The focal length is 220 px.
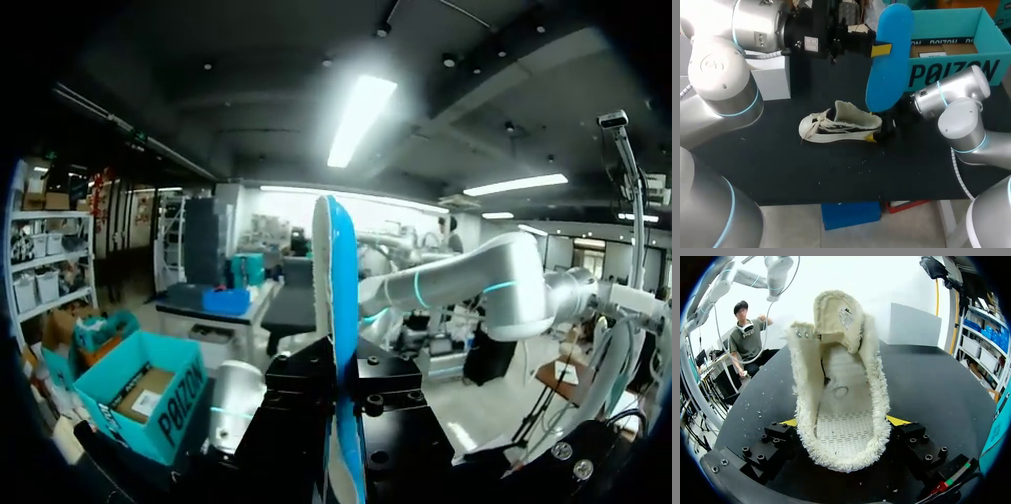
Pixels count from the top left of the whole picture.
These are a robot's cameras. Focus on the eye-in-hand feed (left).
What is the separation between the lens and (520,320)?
258mm

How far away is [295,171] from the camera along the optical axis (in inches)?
191.55

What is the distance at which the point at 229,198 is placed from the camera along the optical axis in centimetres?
495.1

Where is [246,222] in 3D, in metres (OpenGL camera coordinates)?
(-2.347, 0.859, -5.121)

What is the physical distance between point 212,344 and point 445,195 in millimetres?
5481

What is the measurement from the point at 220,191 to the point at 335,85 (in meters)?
4.21

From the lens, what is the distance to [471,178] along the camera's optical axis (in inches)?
156.70

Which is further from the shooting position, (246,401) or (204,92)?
(204,92)

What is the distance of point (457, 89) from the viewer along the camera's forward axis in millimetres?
1530

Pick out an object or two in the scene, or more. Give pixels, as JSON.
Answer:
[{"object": "shoebox", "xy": [137, 394]}, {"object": "insole", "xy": [336, 314]}]

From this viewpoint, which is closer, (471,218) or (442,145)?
(442,145)

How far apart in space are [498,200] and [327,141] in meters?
4.38

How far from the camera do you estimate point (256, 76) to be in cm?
183.8

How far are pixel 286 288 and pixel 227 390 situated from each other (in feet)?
5.85

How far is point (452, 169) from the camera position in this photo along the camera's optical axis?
152.39 inches

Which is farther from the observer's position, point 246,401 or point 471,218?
point 471,218

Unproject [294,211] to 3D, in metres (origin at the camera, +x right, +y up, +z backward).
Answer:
(-1.142, 1.113, -5.202)

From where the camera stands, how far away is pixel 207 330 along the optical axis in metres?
1.53
